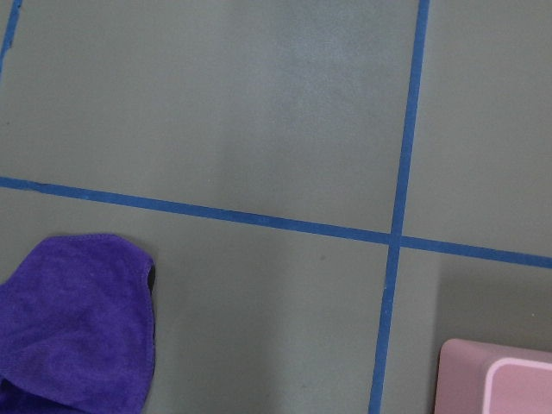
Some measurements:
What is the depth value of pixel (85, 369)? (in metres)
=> 0.323 metres
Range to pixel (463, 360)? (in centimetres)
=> 29.0 centimetres
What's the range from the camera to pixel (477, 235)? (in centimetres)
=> 35.9 centimetres
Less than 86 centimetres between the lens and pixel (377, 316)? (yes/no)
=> Yes
